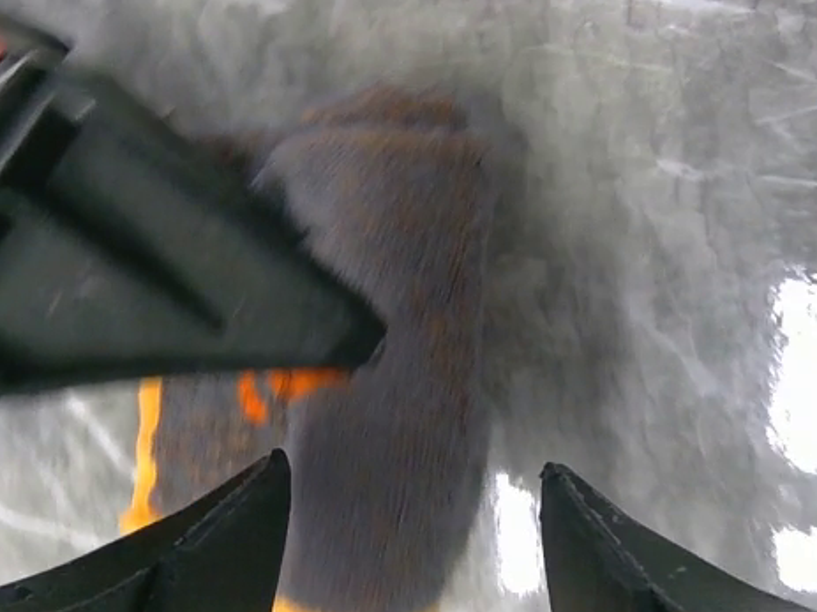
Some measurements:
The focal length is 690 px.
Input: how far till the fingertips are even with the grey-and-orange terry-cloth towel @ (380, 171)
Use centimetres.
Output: Approximately 4.9 centimetres.
